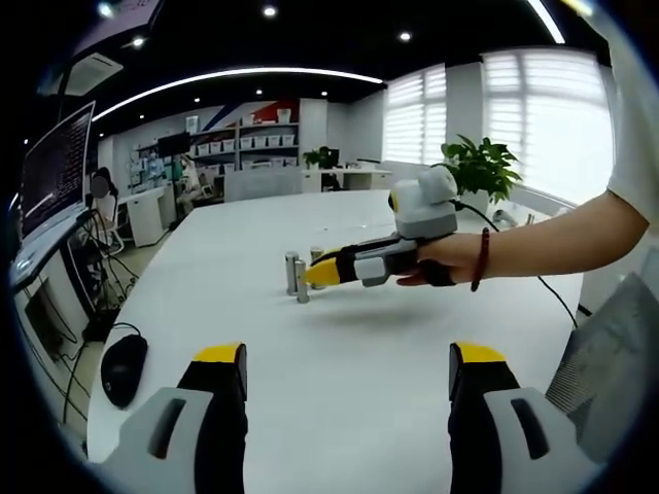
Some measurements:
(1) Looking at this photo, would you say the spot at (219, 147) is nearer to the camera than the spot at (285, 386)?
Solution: No
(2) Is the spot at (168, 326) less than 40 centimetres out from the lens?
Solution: Yes
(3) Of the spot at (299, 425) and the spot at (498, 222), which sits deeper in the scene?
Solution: The spot at (498, 222)
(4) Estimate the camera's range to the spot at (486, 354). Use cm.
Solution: Around 8.2 centimetres
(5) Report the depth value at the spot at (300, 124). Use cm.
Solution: Around 443.6 centimetres
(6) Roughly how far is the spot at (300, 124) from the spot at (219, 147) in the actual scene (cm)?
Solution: Around 193.8 centimetres
